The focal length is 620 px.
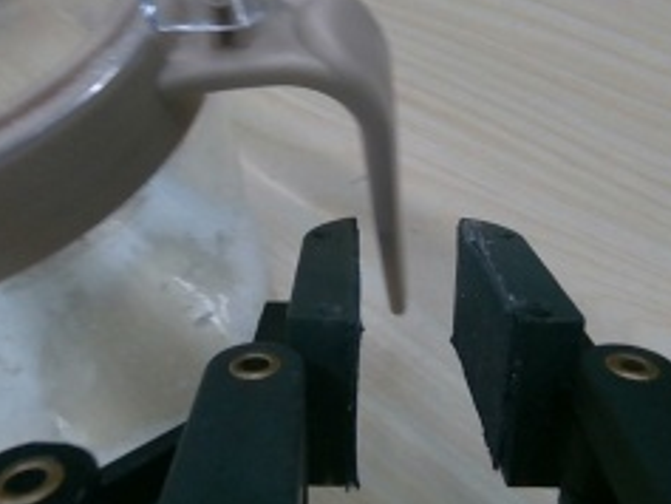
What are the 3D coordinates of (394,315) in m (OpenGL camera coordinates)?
(0.015, -0.016, -0.153)

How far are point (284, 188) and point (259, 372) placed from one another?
4.53 inches

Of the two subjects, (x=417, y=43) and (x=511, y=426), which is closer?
(x=511, y=426)

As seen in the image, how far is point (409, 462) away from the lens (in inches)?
5.24

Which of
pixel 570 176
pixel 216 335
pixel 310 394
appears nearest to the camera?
pixel 310 394

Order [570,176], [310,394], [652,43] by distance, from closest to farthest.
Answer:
[310,394], [570,176], [652,43]

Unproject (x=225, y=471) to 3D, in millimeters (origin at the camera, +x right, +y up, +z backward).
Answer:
(-10, -19, -55)

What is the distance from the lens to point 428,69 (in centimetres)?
20.8

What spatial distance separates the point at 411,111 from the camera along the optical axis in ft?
0.644

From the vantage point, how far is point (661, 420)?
60 mm

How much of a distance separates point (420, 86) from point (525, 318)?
0.145 m

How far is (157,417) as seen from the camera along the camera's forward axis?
0.411ft

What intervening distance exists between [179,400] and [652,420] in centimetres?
9.3

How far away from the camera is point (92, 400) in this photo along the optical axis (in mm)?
132

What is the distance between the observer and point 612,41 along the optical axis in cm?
21.1

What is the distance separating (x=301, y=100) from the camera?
20.1 cm

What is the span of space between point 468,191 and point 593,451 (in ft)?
0.380

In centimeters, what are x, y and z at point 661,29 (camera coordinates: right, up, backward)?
(11.7, 8.0, -21.3)

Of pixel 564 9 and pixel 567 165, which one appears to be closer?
pixel 567 165

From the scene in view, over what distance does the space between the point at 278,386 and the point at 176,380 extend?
0.070 metres

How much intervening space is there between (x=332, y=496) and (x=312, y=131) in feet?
0.358

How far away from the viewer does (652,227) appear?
0.164 meters

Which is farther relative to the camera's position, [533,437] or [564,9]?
[564,9]
